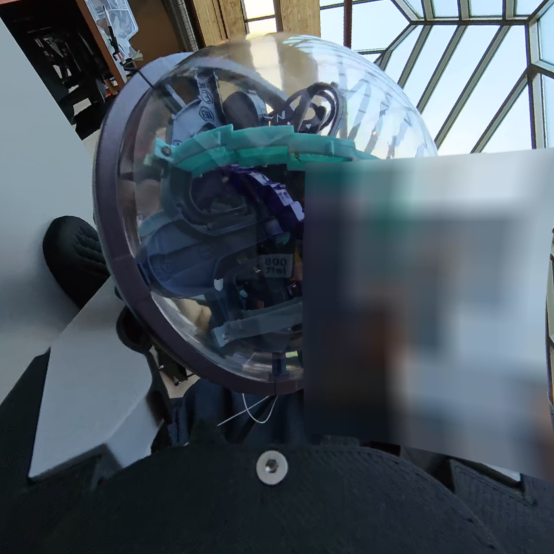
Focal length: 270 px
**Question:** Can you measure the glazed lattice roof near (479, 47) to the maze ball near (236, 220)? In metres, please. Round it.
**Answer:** The distance is about 6.51 metres.

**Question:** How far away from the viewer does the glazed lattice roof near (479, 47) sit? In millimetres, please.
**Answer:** Maybe 4347 millimetres.

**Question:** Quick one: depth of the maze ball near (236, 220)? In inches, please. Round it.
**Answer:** The depth is 4 inches.

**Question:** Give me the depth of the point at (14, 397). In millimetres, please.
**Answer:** It's about 67 millimetres away.

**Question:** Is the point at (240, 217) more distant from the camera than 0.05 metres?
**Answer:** yes

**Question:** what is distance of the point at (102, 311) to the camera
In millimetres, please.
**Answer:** It's roughly 95 millimetres from the lens.

